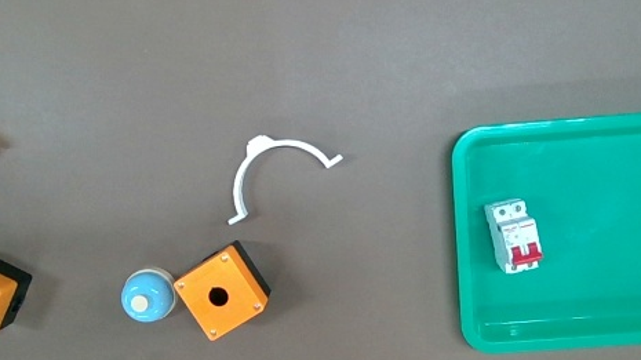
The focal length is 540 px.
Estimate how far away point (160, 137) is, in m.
0.625
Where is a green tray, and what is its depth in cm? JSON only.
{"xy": [640, 200], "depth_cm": 61.5}
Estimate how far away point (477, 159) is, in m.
0.615
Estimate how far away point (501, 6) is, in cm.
59.3
